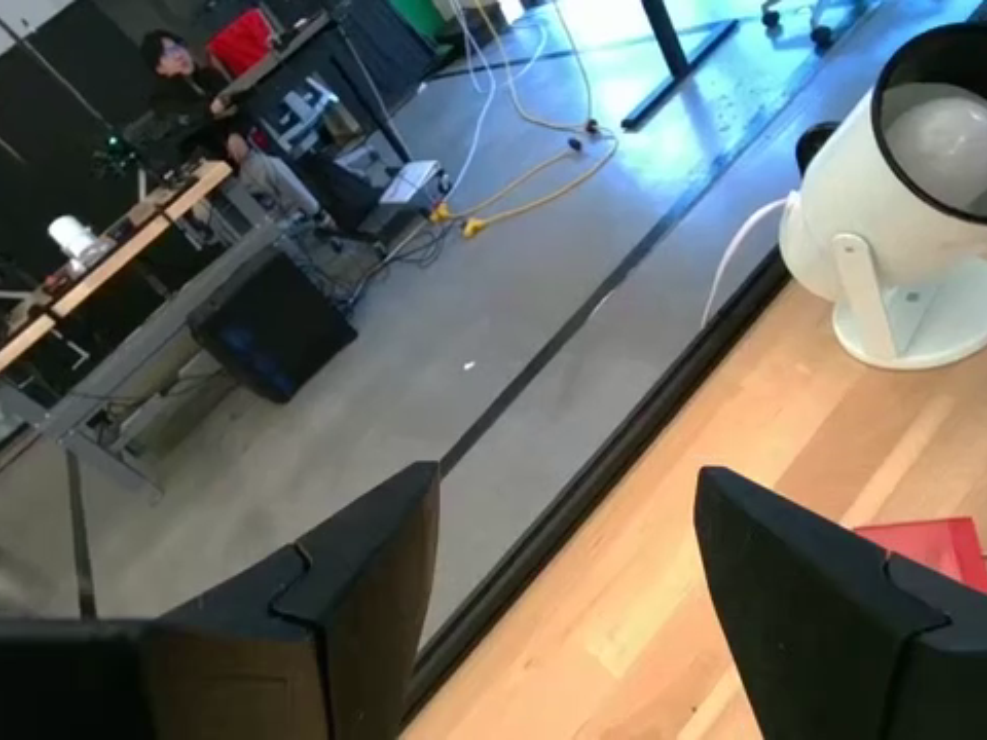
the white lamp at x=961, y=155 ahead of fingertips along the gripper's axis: 26.3 cm.
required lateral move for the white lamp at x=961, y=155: Right.
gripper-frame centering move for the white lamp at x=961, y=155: Right: 22.5 cm, up: 4.7 cm.
